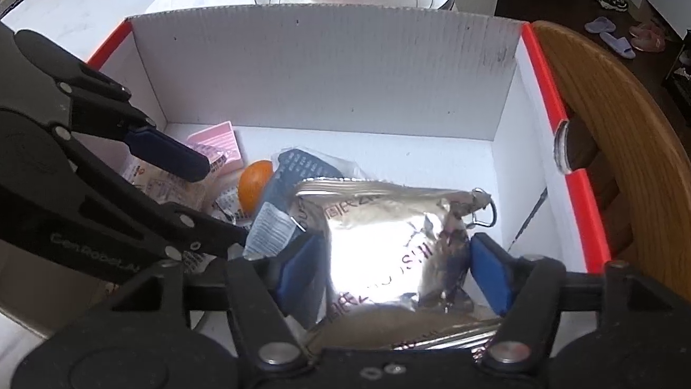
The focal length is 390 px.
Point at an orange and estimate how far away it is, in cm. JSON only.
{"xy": [257, 170], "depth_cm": 23.4}
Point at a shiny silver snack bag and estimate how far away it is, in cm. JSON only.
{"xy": [397, 243], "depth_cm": 13.0}
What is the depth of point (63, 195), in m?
0.086
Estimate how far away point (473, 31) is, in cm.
23.5
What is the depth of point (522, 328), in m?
0.063
